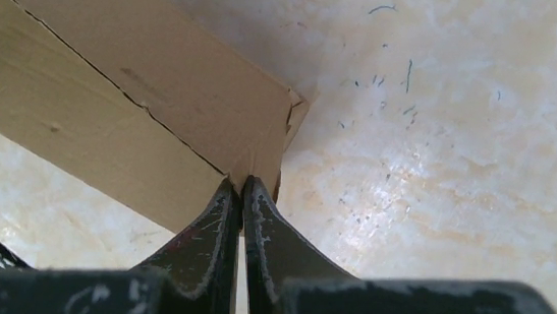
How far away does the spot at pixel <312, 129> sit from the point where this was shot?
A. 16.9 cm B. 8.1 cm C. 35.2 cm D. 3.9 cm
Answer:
C
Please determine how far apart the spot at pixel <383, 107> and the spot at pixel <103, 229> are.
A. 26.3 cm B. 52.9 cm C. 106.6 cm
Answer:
A
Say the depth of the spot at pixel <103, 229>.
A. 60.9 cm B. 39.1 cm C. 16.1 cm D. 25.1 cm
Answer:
B
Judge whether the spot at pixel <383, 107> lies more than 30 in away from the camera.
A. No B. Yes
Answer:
A
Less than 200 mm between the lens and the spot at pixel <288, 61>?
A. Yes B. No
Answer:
B
